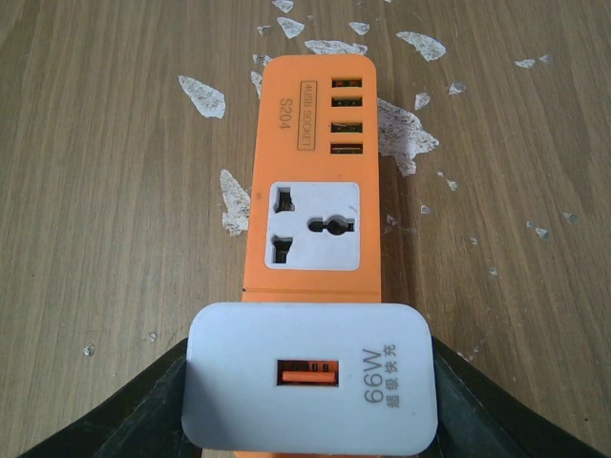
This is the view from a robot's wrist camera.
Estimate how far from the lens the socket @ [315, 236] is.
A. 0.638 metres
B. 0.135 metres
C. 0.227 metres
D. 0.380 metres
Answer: B
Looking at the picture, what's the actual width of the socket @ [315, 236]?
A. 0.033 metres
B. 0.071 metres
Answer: A
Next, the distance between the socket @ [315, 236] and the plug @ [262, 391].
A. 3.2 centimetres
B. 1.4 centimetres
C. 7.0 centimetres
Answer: C
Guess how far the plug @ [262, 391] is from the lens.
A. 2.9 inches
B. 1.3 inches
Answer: A
